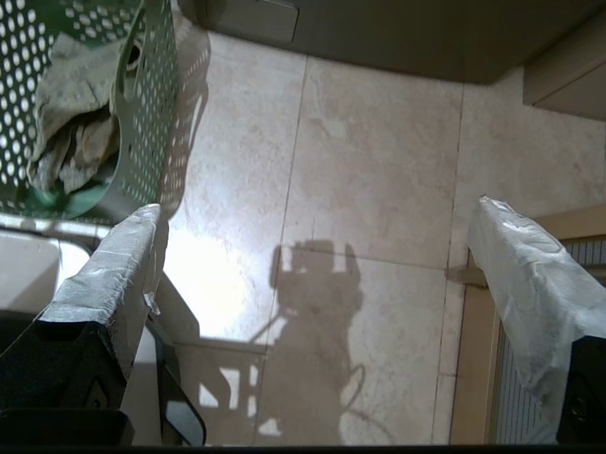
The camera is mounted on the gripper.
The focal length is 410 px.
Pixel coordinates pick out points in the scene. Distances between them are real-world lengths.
Straight-line distance, the spot at pixel <591, 94> to the spot at pixel <346, 192>: 52 centimeters.
The straight-line distance between the spot at pixel <136, 141> and the spot at pixel <400, 91> is 57 centimeters.
The difference in camera distance, the spot at pixel <591, 94> minus the spot at pixel <43, 87>, is 14 centimeters.
